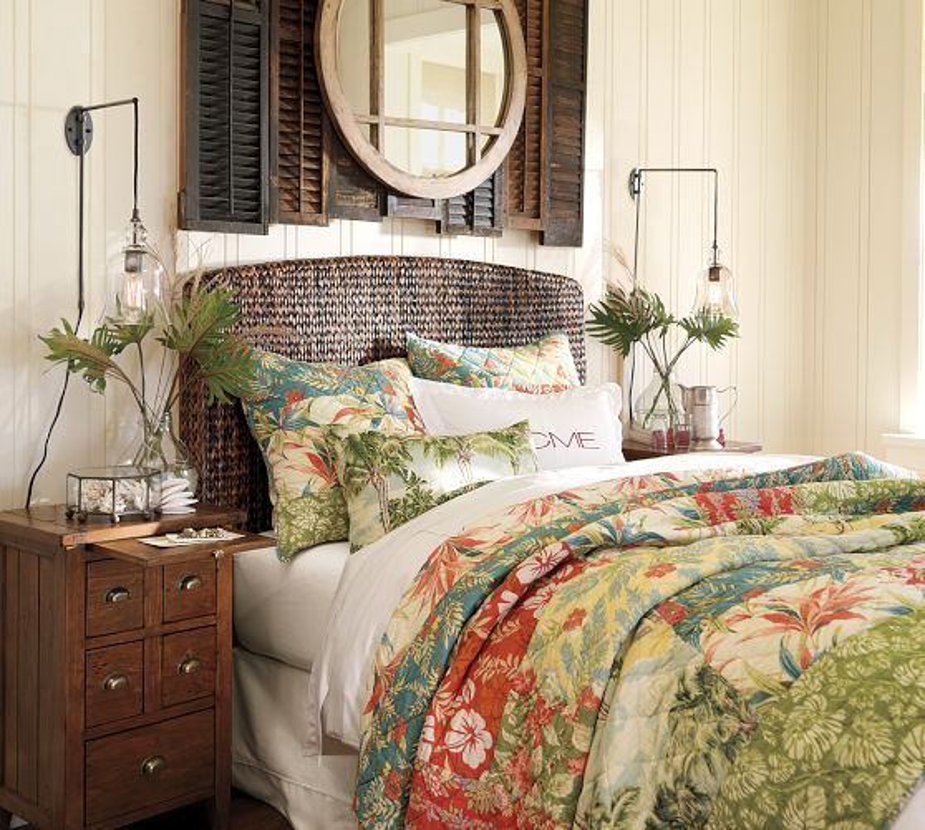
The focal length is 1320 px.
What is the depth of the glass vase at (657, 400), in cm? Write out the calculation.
Edge pixels: (656, 373), (656, 430)
True size ≈ 18.7 cm
Size in pixels = 430 - 373 = 57 px
Distance = focal length · true size / size in pixels = 1320 · 18.7 / 57 = 433.1 cm
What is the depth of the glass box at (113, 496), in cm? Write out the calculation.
Edge pixels: (66, 493), (160, 493)
True size ≈ 19.6 cm
Size in pixels = 160 - 66 = 94 px
Distance = focal length · true size / size in pixels = 1320 · 19.6 / 94 = 275.2 cm
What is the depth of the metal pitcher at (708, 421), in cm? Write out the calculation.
Edge pixels: (709, 385), (709, 450)
True size ≈ 20.9 cm
Size in pixels = 450 - 385 = 65 px
Distance = focal length · true size / size in pixels = 1320 · 20.9 / 65 = 424.4 cm
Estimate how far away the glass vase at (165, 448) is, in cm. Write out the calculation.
Edge pixels: (161, 417), (196, 494)
True size ≈ 19.1 cm
Size in pixels = √((196 - 161)² + (494 - 417)²) = 85 px
Distance = focal length · true size / size in pixels = 1320 · 19.1 / 85 = 296.6 cm
